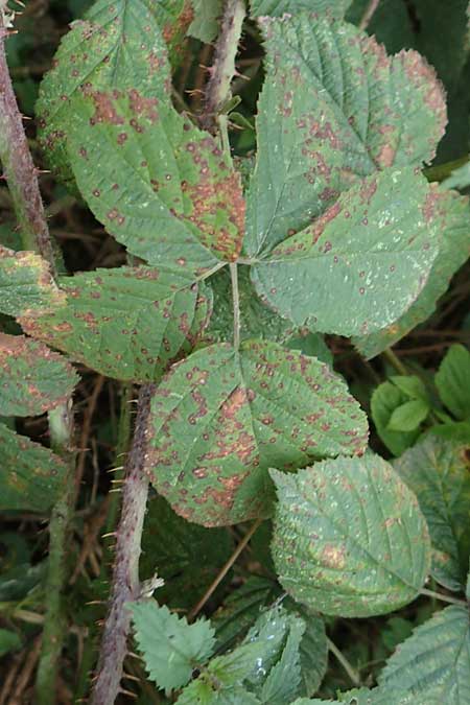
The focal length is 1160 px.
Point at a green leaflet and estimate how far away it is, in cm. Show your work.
Position in the image: (332, 121)
Edges: (244, 247), (384, 52)
Apparent size = √((384 - 244)² + (247 - 52)²) = 240 px
True size ≈ 7.5 cm
Distance from the camera = focal length · true size / apparent size = 1160 · 7.5 / 240 = 36.2 cm
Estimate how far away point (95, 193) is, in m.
0.320
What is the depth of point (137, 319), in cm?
33.6
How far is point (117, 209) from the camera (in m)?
0.321
